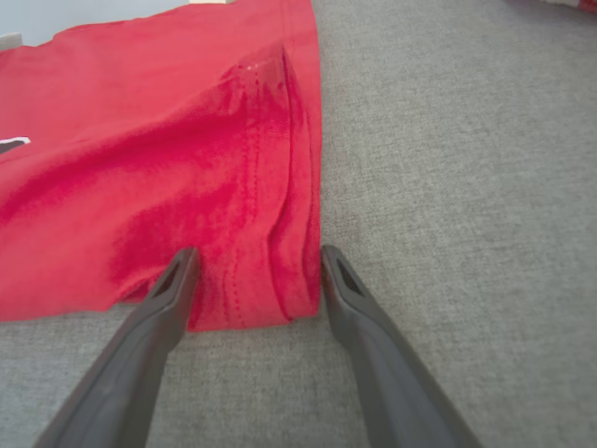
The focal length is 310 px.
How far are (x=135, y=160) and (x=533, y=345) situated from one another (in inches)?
5.93

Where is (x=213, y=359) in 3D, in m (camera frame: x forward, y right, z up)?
(0.090, -0.027, -0.042)

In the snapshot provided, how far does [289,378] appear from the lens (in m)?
0.085

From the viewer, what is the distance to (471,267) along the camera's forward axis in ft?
0.316

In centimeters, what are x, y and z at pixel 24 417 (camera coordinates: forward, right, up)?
(8.5, -9.1, -6.4)

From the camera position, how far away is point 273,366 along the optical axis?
8.7 cm

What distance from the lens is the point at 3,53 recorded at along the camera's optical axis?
22.0cm

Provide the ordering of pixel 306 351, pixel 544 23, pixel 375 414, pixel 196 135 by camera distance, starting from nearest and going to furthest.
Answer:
pixel 375 414 → pixel 306 351 → pixel 196 135 → pixel 544 23

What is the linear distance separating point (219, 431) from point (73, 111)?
184 mm

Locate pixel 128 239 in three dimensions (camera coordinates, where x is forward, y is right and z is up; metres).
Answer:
(0.106, -0.063, -0.006)

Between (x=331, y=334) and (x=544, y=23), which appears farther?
(x=544, y=23)

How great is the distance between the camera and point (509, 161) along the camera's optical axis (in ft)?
0.377

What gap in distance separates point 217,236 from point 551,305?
10.4cm

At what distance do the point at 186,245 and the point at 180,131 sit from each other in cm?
4.9

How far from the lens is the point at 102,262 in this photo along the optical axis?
102 millimetres

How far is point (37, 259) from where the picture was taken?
106mm

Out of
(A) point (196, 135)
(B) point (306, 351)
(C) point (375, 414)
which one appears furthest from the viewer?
(A) point (196, 135)

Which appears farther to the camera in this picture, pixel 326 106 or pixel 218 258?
pixel 326 106

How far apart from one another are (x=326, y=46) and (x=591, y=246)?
14.5 centimetres

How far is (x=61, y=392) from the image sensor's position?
0.088 metres

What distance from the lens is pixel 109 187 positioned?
0.119 meters

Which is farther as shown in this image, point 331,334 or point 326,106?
point 326,106

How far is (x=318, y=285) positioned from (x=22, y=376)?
0.360 feet
